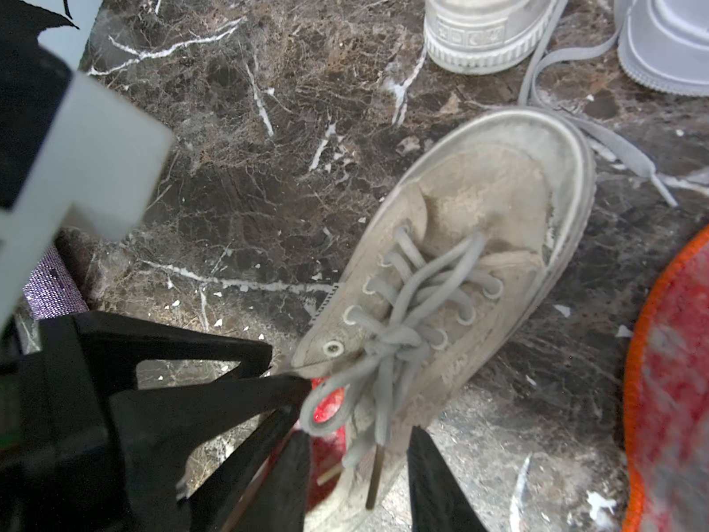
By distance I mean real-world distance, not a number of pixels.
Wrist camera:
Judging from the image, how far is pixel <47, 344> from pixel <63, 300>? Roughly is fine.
0.27 metres
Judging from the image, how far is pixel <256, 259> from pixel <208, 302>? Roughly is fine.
0.06 metres
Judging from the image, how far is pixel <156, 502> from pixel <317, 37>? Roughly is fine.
0.31 metres
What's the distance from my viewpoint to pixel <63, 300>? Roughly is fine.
0.29 metres
